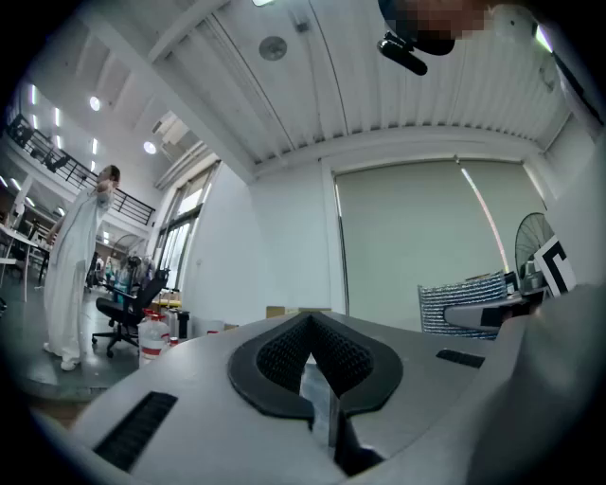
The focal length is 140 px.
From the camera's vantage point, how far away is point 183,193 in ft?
13.02

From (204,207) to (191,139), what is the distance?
2.84 meters

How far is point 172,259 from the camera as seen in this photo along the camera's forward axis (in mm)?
2757

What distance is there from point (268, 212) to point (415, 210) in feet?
5.35

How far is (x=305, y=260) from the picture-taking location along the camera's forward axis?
1.30 metres

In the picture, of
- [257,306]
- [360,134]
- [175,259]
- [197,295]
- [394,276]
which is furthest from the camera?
[175,259]

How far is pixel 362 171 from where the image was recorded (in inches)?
63.66

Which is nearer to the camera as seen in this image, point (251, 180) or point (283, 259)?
point (283, 259)

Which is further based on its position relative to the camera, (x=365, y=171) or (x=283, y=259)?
(x=365, y=171)

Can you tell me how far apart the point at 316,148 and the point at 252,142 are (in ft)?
2.84

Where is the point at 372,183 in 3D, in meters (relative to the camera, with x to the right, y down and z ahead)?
(0.779, -0.689, 1.520)

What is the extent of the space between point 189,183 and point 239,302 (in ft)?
16.61

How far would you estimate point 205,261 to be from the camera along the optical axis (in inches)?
70.61

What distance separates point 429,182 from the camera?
50.33 inches

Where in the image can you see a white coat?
(76, 276)

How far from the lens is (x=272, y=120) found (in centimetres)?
135.6

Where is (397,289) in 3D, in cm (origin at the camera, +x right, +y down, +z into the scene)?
(80.5, 42.0, 110.6)

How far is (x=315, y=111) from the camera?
4.135ft
